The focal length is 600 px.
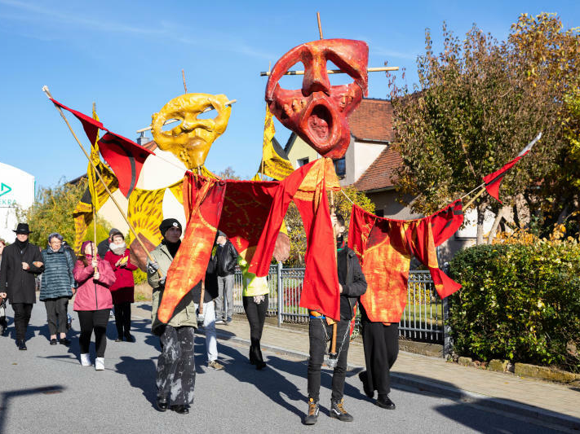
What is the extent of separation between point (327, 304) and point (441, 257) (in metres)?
4.07

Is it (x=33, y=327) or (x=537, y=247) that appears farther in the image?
(x=33, y=327)

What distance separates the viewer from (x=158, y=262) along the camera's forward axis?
6.49 metres

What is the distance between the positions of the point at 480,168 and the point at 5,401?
43.9 feet

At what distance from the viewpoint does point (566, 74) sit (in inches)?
782

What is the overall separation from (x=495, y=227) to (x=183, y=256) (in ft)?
48.8

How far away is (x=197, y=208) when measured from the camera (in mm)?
6128

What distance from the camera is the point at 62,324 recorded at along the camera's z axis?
11.1 metres

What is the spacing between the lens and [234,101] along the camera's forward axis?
7.88 m

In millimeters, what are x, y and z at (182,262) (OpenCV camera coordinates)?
(-1075, 456, 5965)

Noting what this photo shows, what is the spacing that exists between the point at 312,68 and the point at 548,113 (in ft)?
43.3

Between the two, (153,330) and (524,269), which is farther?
(524,269)

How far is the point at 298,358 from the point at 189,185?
14.5 feet

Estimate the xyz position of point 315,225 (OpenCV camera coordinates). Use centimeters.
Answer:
(25, 8, 597)

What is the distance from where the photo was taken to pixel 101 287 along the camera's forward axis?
346 inches

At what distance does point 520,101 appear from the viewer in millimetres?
15970

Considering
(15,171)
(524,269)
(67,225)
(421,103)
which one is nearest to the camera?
(524,269)

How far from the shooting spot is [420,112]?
55.5ft

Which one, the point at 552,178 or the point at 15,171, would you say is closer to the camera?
the point at 552,178

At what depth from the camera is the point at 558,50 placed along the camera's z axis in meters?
19.8

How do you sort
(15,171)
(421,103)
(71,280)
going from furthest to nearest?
(15,171) > (421,103) > (71,280)

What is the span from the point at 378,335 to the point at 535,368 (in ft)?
8.52

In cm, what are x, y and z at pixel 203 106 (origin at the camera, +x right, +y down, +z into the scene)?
(-113, -145, 782)
